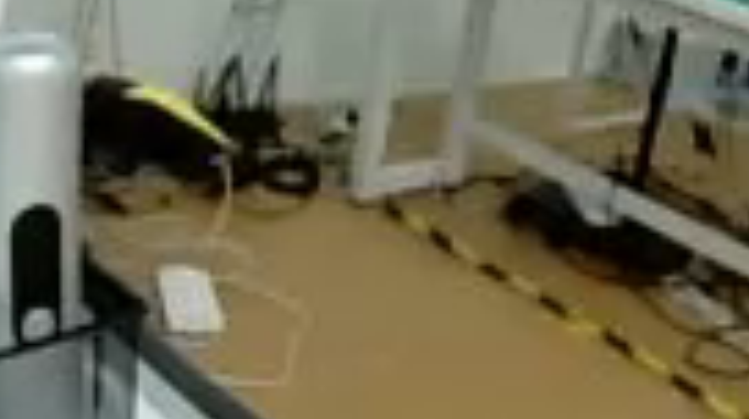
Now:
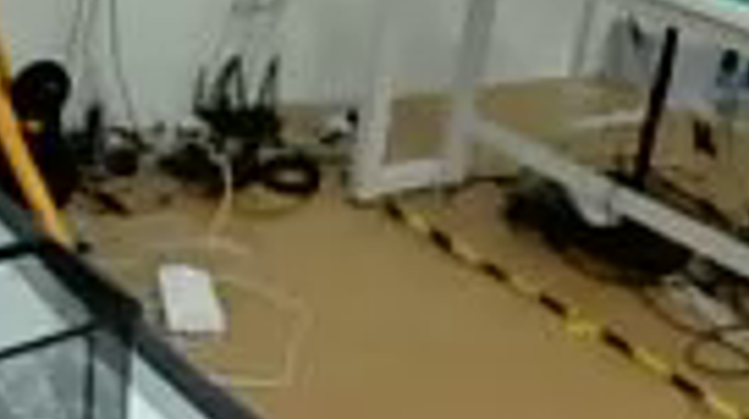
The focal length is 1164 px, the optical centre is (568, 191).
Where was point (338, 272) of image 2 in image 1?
[338, 273]
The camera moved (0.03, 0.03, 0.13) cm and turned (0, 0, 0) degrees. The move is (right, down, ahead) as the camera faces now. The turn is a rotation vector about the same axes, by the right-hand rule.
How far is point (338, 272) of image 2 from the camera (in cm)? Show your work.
In image 1: (338, 273)
Lens distortion: small
Without the rotation = (338, 273) rotated by (0, 0, 0) degrees = (338, 273)
Disparity in y = 273 − 272 = 1 px, too small to triangulate
Depth ≈ 246.3 cm
